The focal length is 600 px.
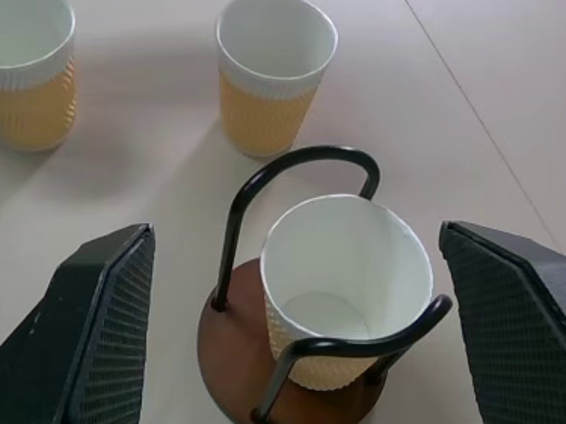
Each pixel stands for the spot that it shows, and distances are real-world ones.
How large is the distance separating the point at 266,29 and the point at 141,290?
30.9cm

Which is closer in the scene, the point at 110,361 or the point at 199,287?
the point at 110,361

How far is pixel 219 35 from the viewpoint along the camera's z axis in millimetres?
346

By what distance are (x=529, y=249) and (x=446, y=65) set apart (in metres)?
0.412

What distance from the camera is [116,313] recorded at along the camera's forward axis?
76 mm

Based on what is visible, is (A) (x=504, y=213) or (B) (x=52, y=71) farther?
(A) (x=504, y=213)

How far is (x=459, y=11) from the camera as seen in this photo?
50.6cm

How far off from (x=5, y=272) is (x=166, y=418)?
0.404 feet

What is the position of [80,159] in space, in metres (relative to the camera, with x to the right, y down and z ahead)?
(-0.130, -0.034, 0.374)

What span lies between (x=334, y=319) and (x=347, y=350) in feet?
0.464

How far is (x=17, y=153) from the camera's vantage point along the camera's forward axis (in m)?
0.369

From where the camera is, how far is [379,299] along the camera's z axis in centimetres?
31.2

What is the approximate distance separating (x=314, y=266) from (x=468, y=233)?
222mm

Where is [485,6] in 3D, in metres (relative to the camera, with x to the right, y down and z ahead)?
(0.174, -0.177, 0.517)

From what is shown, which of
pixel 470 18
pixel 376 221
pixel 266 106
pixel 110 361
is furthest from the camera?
pixel 470 18

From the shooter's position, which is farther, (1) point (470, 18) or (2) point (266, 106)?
(1) point (470, 18)

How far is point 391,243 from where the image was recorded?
0.905ft

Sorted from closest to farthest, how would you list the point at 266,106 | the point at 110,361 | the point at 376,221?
1. the point at 110,361
2. the point at 376,221
3. the point at 266,106

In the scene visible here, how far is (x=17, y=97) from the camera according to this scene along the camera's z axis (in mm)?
321

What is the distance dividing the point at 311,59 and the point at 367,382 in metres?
0.190

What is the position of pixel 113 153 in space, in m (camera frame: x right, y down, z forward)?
(-0.110, -0.038, 0.379)

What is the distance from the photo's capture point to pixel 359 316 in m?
0.342

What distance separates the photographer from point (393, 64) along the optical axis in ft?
1.509
